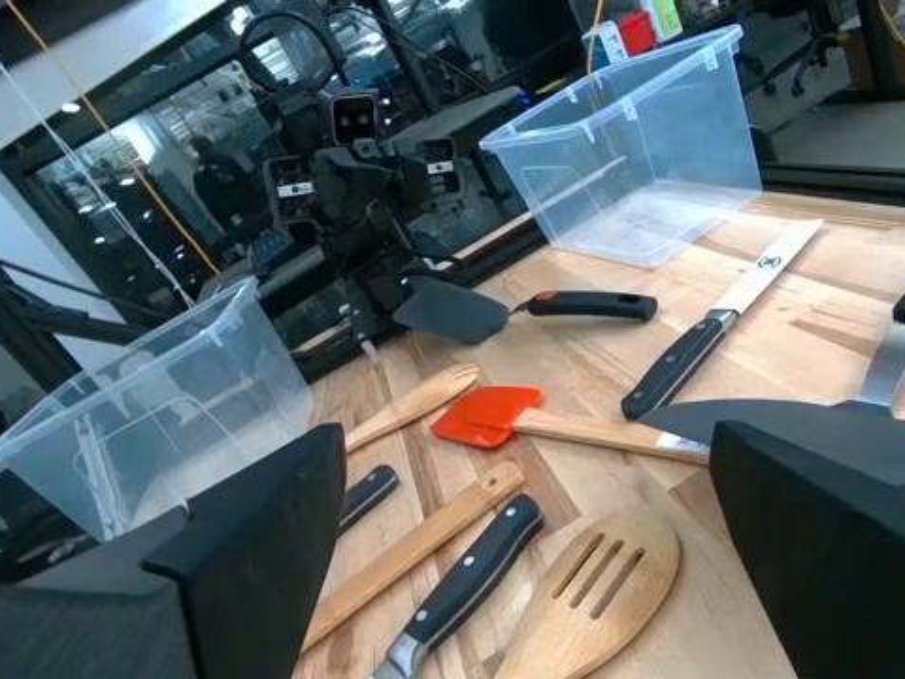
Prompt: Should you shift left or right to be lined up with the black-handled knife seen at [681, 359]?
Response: Right.

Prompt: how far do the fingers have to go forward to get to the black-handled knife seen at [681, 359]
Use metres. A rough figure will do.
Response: Roughly 0.27 m.

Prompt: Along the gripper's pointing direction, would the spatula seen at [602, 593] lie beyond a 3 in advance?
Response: Yes.

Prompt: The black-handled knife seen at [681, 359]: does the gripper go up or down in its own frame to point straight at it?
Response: Down.

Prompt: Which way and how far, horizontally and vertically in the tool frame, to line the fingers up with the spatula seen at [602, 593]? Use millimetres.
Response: 45 mm right and 151 mm down.

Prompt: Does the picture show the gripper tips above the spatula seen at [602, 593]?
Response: Yes.

